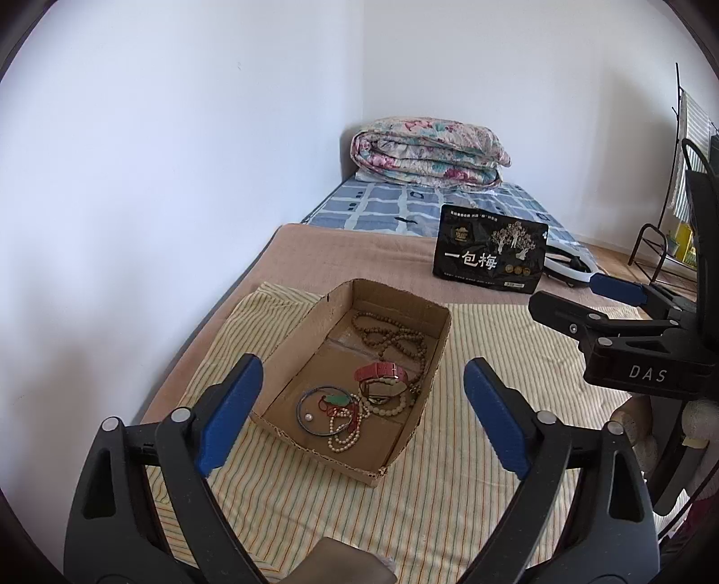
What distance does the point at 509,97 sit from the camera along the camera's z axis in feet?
3.980

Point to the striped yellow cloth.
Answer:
[494,360]

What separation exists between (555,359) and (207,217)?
0.636 meters

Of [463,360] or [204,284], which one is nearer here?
[463,360]

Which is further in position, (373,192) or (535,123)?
(535,123)

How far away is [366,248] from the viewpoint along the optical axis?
25.65 inches

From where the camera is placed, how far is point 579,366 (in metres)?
0.341

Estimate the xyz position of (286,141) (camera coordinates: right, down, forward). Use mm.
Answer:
(-195, -374, 645)

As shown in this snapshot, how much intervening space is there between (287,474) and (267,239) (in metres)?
0.538

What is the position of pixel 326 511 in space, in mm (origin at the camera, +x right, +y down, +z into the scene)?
(-34, 229, 207)

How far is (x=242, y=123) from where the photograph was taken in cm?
44.8

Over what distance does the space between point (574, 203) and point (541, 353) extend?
176.8 cm

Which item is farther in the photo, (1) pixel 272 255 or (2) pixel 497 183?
(2) pixel 497 183

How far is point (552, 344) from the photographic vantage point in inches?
15.36

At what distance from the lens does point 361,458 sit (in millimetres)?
257

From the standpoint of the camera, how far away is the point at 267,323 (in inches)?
16.83

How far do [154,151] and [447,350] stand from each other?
0.515m

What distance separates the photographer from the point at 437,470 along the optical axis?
0.810 feet

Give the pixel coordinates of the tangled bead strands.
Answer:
(346, 427)

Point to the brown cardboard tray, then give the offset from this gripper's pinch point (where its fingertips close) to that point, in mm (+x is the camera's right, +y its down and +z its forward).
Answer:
(438, 314), offset (113, 10, 257)
